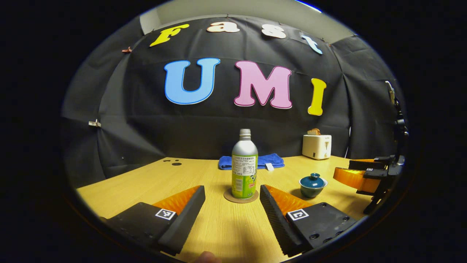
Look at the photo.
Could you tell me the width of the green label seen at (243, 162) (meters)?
I'd estimate 0.052 meters.
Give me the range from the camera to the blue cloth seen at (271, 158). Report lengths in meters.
0.564 meters from the camera.
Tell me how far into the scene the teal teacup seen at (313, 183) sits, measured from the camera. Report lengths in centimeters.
Somewhere near 20.3 centimeters.
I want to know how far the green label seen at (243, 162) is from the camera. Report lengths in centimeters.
The camera is 22.6 centimeters from the green label seen at (243, 162).
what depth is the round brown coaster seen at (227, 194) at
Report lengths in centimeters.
It's 25.6 centimeters away.
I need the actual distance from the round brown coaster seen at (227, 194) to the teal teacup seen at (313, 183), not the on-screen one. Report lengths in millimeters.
Around 210 millimeters, point to point.
